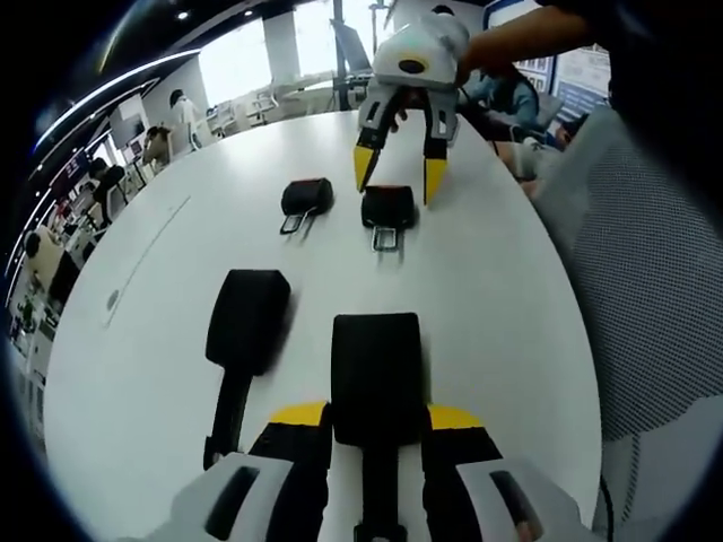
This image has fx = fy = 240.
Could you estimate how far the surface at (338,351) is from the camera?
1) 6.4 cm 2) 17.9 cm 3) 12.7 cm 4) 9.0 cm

3)

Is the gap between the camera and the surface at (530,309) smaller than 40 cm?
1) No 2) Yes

2)

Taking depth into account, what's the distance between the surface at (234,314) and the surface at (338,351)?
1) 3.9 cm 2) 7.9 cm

2)

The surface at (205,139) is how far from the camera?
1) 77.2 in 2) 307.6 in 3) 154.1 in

1)

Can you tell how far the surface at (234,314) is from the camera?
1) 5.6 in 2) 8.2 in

1)

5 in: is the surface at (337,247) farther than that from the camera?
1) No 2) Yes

2)

